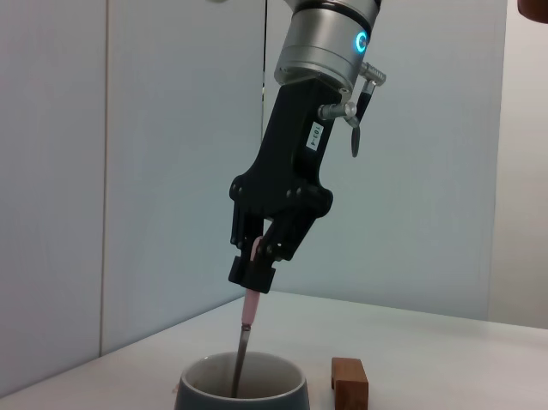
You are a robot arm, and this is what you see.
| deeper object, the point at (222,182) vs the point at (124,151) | The point at (222,182). |
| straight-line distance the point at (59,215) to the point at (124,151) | 12 centimetres. |
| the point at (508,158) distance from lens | 194 centimetres. |
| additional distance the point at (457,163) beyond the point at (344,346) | 19 centimetres. |
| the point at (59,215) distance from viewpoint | 53 centimetres. |
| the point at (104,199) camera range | 59 centimetres. |
